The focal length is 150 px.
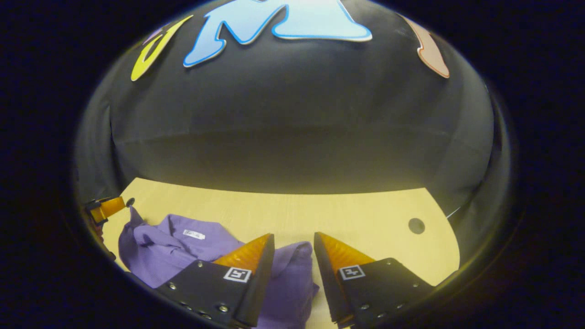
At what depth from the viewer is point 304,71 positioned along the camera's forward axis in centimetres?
17.8

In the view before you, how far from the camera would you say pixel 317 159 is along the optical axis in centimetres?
28.0

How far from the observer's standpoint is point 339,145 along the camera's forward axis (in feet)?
0.847

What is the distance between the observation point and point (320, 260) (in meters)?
0.109

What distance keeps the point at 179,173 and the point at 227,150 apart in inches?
8.49

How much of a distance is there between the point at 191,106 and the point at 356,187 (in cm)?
42.1

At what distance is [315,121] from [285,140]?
6.4 centimetres

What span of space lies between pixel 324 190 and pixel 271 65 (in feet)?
1.001

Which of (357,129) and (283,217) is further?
(283,217)

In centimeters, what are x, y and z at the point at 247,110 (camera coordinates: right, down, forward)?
(-7.9, -11.3, 22.6)

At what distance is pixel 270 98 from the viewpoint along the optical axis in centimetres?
21.2

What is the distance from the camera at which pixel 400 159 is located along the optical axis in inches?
10.56

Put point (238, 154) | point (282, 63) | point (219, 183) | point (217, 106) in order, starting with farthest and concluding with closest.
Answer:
point (219, 183)
point (238, 154)
point (217, 106)
point (282, 63)

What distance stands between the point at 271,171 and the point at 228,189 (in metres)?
0.145

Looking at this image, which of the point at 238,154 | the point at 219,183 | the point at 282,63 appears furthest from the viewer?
the point at 219,183

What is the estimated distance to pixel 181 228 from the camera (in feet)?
0.750

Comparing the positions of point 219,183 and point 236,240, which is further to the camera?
point 219,183

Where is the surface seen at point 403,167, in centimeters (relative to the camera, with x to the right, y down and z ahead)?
(26.3, -0.3, 28.1)

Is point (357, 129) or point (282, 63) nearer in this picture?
point (282, 63)

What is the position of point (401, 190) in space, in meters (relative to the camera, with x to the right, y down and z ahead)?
(0.305, 0.071, 0.327)

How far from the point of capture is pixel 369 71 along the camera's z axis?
6.43 inches

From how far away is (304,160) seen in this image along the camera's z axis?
0.283 m

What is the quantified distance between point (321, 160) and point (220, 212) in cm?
25.8
